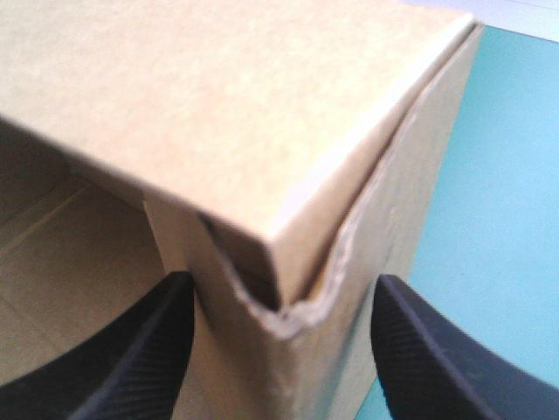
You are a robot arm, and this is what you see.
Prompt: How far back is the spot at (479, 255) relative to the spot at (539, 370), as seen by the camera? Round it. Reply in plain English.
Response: Estimated 4 centimeters.

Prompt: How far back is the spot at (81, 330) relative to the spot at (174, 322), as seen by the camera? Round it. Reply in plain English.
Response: Estimated 15 centimeters.

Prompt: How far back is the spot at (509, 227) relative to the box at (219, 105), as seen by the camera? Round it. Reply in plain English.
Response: Estimated 18 centimeters.

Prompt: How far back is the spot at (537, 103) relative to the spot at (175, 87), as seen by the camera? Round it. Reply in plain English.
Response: Estimated 24 centimeters.

